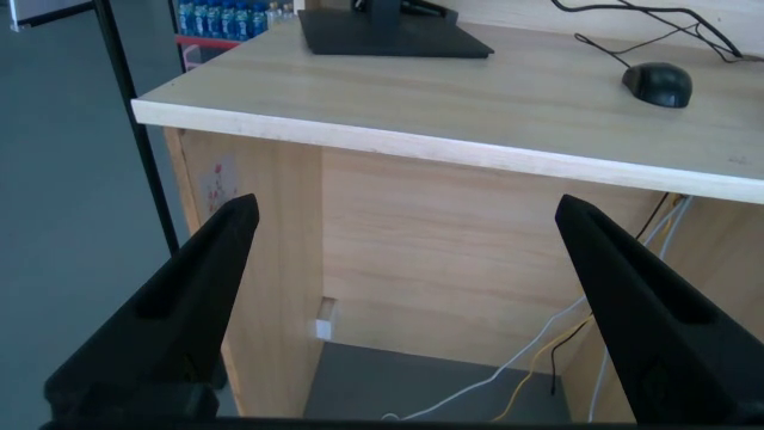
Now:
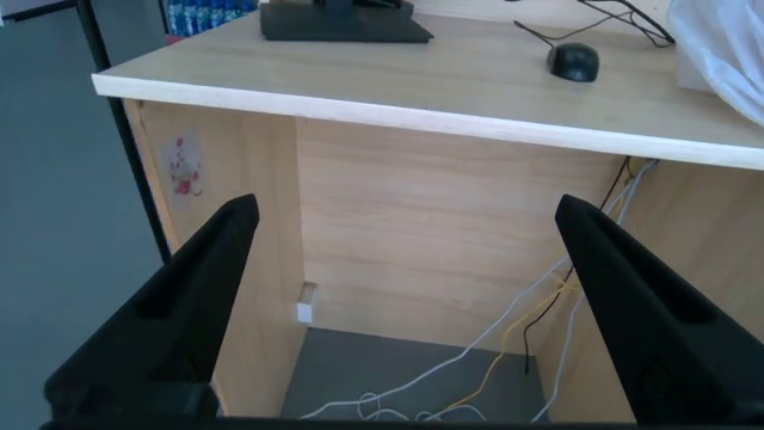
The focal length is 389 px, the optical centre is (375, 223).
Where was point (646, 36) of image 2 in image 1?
[714, 50]
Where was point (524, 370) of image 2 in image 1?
[550, 391]
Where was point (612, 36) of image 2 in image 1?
[681, 50]
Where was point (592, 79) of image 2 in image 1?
[684, 104]
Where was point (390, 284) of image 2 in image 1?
[414, 301]
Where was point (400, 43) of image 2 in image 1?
[458, 58]
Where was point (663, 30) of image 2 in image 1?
[729, 43]
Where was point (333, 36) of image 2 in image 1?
[386, 50]
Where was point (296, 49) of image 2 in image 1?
[348, 65]
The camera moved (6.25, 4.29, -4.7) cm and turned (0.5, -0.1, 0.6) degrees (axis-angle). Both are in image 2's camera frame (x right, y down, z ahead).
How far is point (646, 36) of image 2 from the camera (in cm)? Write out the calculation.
Match in image 1: (714, 50)
Lens distortion: too large to triangulate
Depth ≈ 58.7 cm
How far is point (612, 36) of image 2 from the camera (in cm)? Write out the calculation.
Match in image 1: (681, 50)
Lens distortion: too large to triangulate
Depth ≈ 58.5 cm
